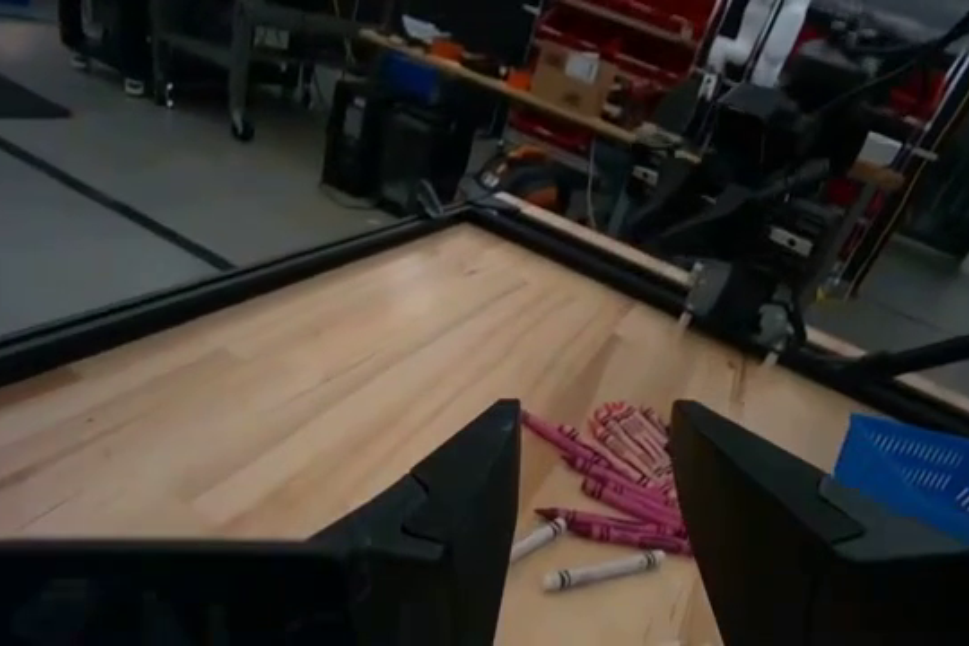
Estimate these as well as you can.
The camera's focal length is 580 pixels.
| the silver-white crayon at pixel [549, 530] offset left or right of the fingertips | Left by 9mm. |
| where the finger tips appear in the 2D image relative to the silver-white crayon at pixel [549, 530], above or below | Above. |
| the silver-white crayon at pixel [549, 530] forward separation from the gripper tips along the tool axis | 183mm. |
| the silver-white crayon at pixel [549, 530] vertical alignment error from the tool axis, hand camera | Down by 172mm. |
